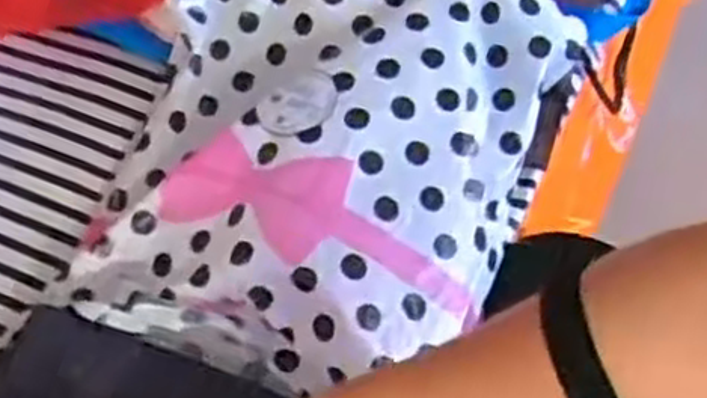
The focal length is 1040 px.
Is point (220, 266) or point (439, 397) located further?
point (220, 266)

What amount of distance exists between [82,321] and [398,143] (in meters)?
0.232

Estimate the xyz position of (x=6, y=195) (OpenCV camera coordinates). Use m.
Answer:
(-0.253, -0.003, 0.769)

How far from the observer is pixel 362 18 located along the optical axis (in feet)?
2.461

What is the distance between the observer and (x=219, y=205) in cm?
68.5

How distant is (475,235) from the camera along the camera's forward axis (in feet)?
2.261

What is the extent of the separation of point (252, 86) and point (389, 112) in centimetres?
14.1

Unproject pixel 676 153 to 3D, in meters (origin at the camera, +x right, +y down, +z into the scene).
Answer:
(0.557, -0.079, 1.766)

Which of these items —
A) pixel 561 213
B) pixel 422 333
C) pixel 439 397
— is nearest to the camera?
pixel 439 397

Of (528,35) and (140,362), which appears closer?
(140,362)

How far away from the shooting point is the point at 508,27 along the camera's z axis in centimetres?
73.0

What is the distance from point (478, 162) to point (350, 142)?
3.80 inches

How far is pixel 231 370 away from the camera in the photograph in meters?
0.666

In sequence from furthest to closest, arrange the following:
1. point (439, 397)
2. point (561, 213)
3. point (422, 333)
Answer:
point (561, 213) → point (422, 333) → point (439, 397)

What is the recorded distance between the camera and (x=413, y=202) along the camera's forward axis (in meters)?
0.672

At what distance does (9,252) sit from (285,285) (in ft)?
0.741

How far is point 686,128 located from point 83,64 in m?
1.192

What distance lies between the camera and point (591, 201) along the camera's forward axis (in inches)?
42.32

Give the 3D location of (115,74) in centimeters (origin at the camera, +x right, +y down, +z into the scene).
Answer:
(-19.1, -10.0, 83.3)

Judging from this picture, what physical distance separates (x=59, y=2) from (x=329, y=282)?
0.371 meters

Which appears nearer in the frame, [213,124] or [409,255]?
[409,255]

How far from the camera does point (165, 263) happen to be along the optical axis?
0.701 m

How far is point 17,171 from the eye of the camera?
782mm
